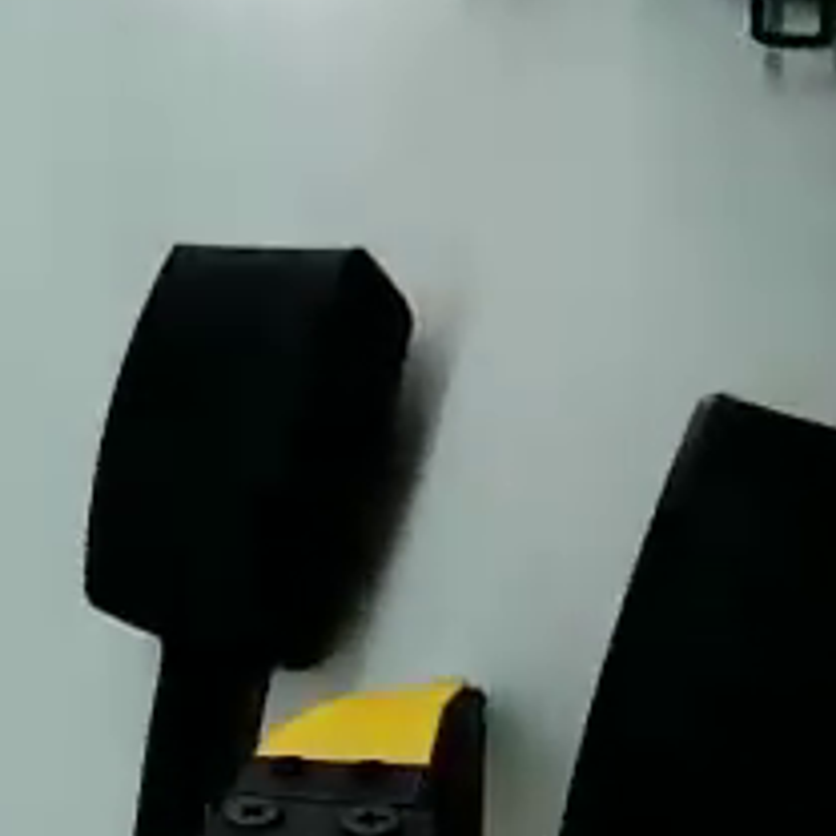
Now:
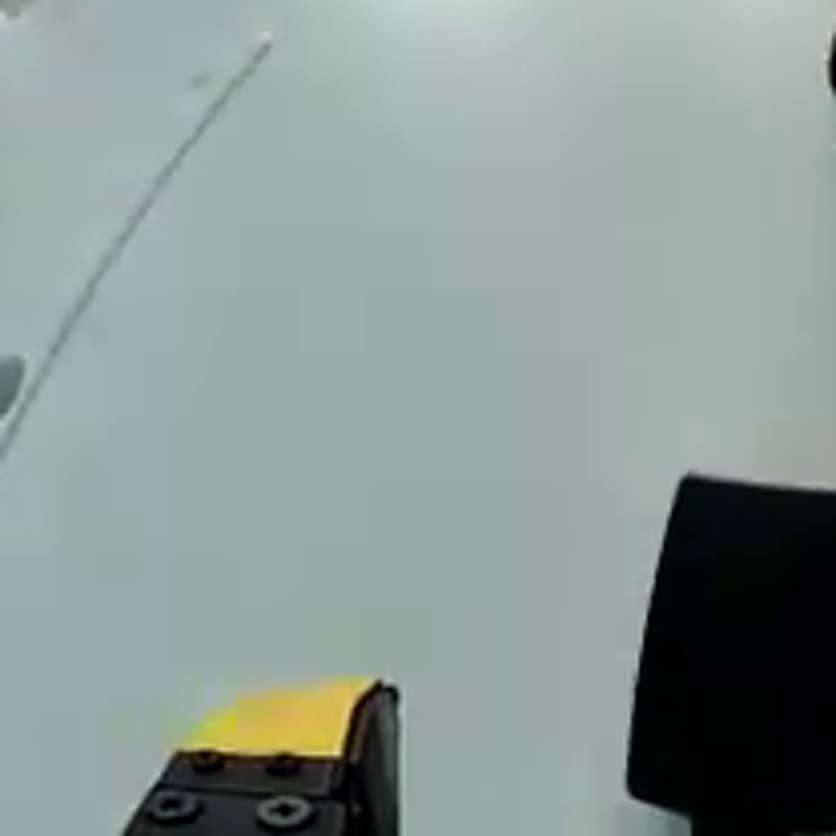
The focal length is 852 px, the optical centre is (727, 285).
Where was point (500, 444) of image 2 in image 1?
[98, 255]
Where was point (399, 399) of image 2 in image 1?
[32, 227]
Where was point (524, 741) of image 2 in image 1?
[64, 551]
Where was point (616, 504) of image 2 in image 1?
hidden
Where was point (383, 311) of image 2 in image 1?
[40, 151]
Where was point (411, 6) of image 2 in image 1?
out of view
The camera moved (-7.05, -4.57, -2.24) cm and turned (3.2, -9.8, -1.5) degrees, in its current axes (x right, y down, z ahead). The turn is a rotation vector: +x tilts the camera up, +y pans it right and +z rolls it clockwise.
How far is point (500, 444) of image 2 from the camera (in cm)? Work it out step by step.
Match in image 1: (98, 255)
Lens distortion: too large to triangulate
Depth ~ 23.0 cm
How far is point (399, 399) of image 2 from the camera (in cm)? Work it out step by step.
Match in image 1: (32, 227)
Lens distortion: too large to triangulate
Depth ~ 24.6 cm
